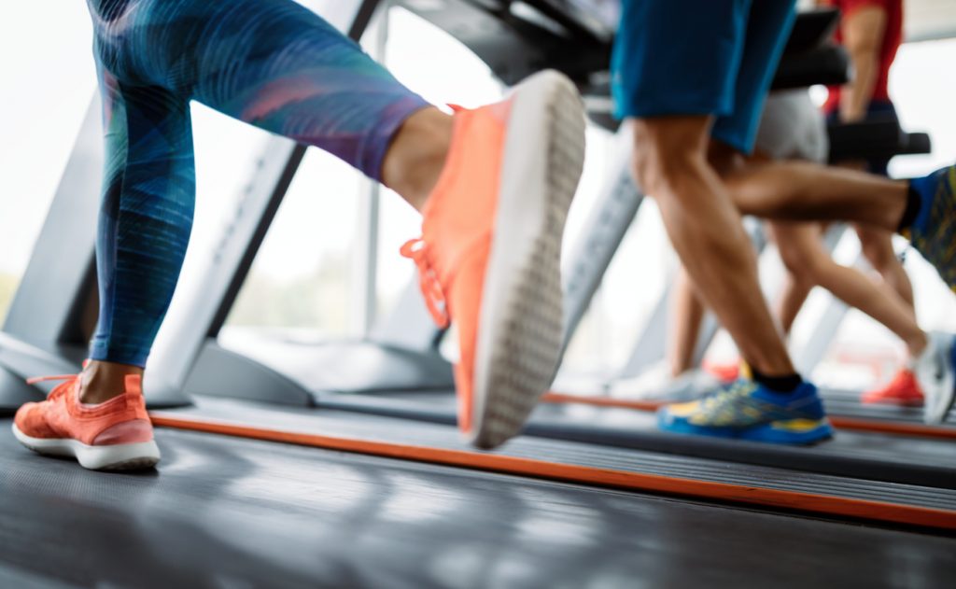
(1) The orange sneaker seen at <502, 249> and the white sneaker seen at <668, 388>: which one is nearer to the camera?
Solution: The orange sneaker sits closer.
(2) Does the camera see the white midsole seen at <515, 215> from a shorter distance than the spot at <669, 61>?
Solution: yep
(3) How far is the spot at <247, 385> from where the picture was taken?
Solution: Its depth is about 6.7 feet.
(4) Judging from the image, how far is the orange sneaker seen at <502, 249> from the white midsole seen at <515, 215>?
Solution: roughly 0.1 feet
